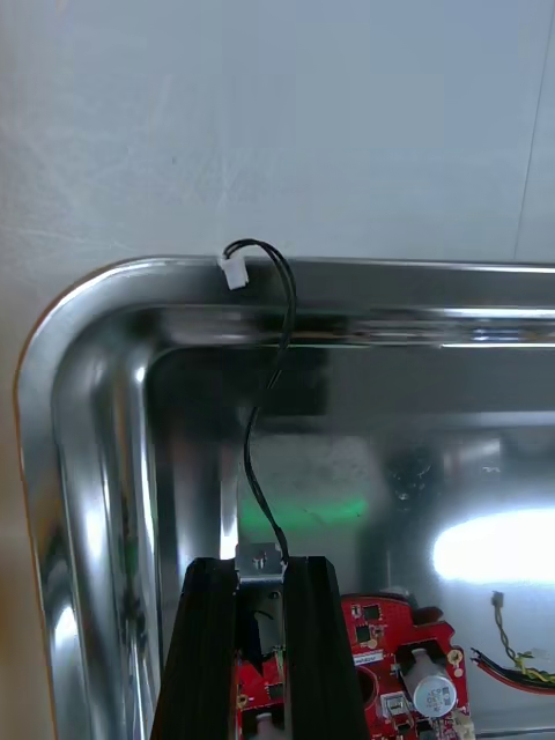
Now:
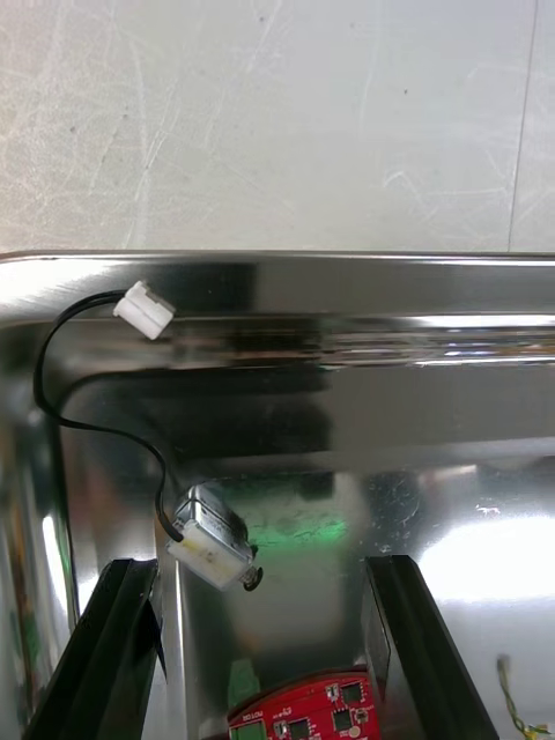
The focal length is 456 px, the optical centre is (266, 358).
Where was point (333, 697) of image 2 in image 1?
[356, 615]
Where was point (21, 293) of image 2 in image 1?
[150, 284]
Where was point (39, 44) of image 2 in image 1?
[152, 98]
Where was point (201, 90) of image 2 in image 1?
[270, 130]
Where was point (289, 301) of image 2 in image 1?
[337, 294]
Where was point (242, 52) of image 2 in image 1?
[302, 101]
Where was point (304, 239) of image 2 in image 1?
[346, 245]
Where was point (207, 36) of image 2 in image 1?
[276, 89]
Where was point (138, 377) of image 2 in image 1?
[214, 350]
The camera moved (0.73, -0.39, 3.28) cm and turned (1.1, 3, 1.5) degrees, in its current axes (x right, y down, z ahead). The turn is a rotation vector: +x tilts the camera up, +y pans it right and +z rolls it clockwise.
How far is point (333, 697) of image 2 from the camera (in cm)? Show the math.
In image 1: (356, 615)
Lens distortion: small
Corrected for the turn = (356, 615) rotated by (-1.1, -3, -1.5) degrees = (339, 622)
Parallax in y = 622 - 697 = -75 px
Pixels from centre = 622 - 358 = 264 px
Depth = (focal length × move down - pixels from centre × move ahead) / parallax = (456 × (-0.39) - 264 × 3.28) / (-75) = (-177.84 - 865.92) / (-75) = -1043.76 / (-75) = 13.9 cm
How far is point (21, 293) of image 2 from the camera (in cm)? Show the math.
In image 1: (150, 284)
Lens distortion: small
Corrected for the turn = (150, 284) rotated by (-1.1, -3, -1.5) degrees = (123, 295)
Parallax in x = 123 - 21 = 102 px
Pixels from centre = 123 - 266 = -143 px
Depth = (focal length × move right - pixels from centre × move ahead) / parallax = (456 × 0.73 - (-143) × 3.28) / 102 = (332.88 - (-469.04)) / 102 = 801.92 / 102 = 7.9 cm
